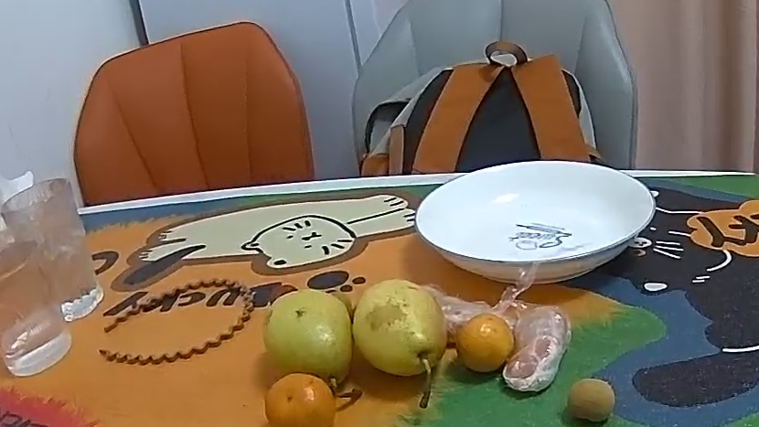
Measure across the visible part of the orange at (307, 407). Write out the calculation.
Physical span ≈ 4.4 cm
Edge pixels: (264, 407), (335, 407)
Span in the image = 335 − 264 = 71 px
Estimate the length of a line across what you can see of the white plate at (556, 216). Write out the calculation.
Physical span ≈ 19.9 cm
Edge pixels: (416, 221), (648, 221)
Span in the image = 648 − 416 = 232 px
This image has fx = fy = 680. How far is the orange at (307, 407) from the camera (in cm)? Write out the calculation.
Distance = focal length × physical span ÷ span in the image = 680 × 4.4 ÷ 71 = 42.1 cm
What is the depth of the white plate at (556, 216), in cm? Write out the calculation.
Distance = focal length × physical span ÷ span in the image = 680 × 19.9 ÷ 232 = 58.3 cm
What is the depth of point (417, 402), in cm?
44.0
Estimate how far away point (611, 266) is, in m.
0.559
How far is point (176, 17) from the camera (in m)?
1.299
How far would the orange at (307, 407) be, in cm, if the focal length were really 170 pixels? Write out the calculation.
Distance = focal length × physical span ÷ span in the image = 170 × 4.4 ÷ 71 = 10.5 cm
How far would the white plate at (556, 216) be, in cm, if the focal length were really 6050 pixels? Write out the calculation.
Distance = focal length × physical span ÷ span in the image = 6050 × 19.9 ÷ 232 = 518.9 cm
